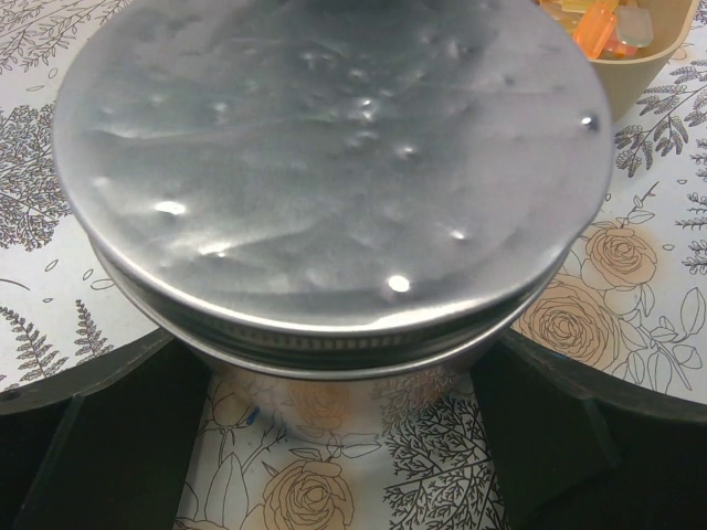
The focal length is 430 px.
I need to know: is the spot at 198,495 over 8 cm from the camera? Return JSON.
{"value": true}
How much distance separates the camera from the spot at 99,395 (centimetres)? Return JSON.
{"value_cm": 7.7}
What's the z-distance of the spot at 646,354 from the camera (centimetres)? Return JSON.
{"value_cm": 14.5}
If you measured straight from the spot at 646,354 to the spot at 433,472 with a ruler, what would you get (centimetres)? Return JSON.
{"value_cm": 8.4}
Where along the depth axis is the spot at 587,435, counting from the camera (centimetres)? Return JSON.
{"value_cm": 7.3}
